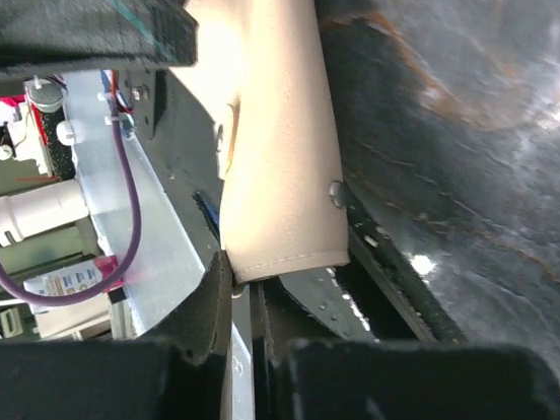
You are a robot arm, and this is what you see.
Operator: the depth at the point at (327, 398) in centimeters?
Robot: 3.2 centimetres.
Operator: The point at (518, 74) nearer to the lens than the point at (63, 11)?
Robot: Yes.
Operator: Tell me the distance from the viewpoint to the point at (461, 70). Give it in centimeters.
Robot: 10.1 centimetres.
Operator: The point at (265, 155) is it farther from camera than the point at (13, 127)?
Robot: No.
Operator: Estimate the camera's range to the point at (414, 158). Give it in centimeters.
Robot: 11.9 centimetres.
